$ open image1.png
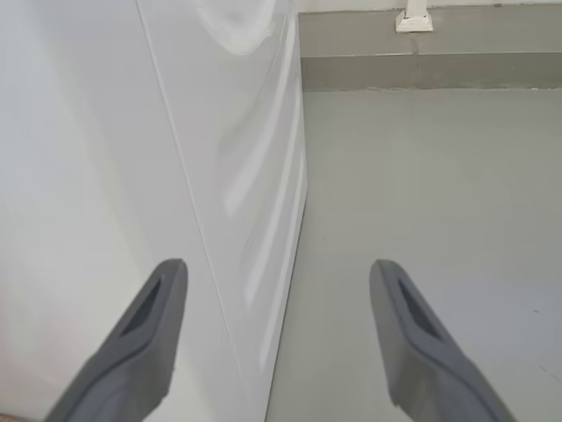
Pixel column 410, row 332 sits 81 millimetres from the camera.
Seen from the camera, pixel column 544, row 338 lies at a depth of 482 millimetres.
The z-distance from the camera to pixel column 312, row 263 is 577 millimetres.
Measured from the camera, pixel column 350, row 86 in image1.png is 883 millimetres away.
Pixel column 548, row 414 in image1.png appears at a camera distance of 424 millimetres.
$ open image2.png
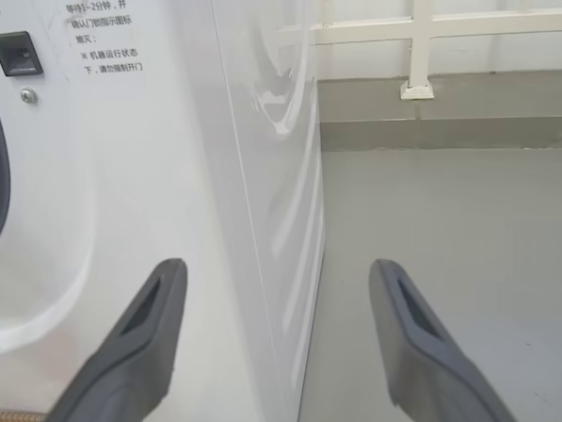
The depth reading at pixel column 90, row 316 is 311 millimetres.
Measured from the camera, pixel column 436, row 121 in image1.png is 797 millimetres away.
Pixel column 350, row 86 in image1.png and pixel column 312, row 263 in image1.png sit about 441 millimetres from each other.
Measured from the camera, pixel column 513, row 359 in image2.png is 566 millimetres away.
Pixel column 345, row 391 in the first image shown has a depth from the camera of 455 millimetres.
